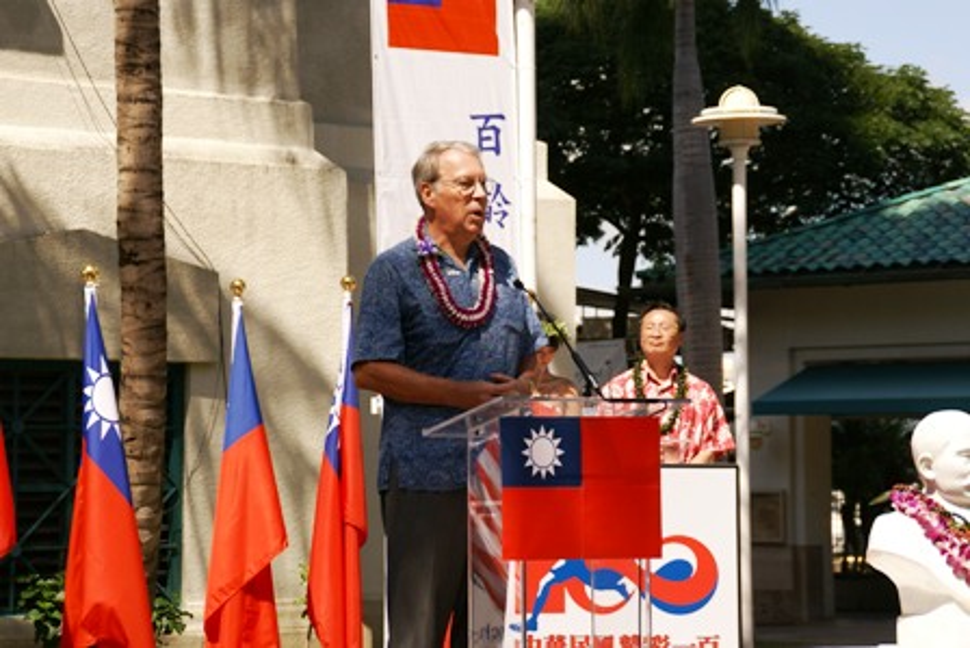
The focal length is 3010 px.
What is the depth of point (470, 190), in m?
7.958
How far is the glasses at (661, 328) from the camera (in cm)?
1200.0
